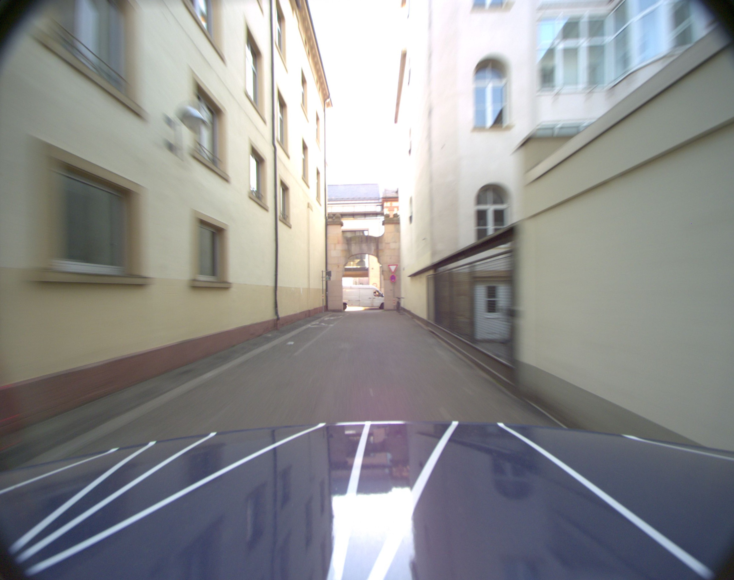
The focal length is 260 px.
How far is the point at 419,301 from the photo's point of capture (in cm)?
1174

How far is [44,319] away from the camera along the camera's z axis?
3150 millimetres

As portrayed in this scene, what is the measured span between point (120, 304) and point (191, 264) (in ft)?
5.84

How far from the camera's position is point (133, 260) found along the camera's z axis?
14.4 feet

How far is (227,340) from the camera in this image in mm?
7099

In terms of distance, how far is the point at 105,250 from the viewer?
4452 millimetres

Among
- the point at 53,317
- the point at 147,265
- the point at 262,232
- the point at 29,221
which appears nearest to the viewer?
the point at 29,221

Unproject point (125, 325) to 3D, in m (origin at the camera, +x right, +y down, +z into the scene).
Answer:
(-4.05, 0.54, 4.30)

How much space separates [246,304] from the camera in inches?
325

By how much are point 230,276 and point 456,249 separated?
7029 mm

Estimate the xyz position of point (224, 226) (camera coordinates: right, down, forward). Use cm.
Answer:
(-395, -182, 710)

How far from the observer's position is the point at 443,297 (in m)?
8.85

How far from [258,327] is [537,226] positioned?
851 centimetres

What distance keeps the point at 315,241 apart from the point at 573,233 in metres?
16.1

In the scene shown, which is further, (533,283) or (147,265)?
(147,265)

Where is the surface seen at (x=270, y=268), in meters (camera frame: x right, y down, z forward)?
(-3.82, -0.95, 10.01)

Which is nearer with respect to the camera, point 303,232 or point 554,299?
point 554,299

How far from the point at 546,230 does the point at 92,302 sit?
245 inches

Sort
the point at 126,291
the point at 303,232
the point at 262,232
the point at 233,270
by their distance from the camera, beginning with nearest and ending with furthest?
the point at 126,291, the point at 233,270, the point at 262,232, the point at 303,232

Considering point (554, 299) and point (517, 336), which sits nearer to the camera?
point (554, 299)

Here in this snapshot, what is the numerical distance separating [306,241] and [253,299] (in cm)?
726

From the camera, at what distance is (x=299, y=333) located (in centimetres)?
1070

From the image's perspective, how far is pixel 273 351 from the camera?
24.9ft
